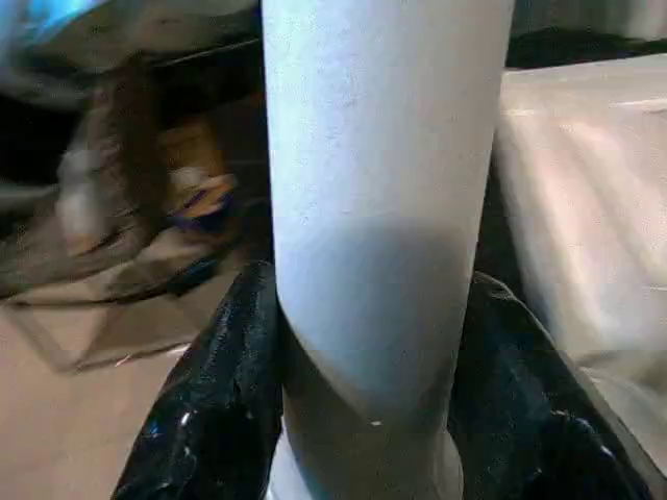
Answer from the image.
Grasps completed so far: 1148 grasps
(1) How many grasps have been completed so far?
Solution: 1148 grasps
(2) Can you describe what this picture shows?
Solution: A white tube stands upright between two shiny black-covered gripper fingers, with a blurry background of a tan floor, a thin metal frame and a pale surface on the right.
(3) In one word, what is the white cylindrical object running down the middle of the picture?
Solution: Tube
(4) please estimate depth for point (x=415, y=48)
Solution: About 2.3 inches
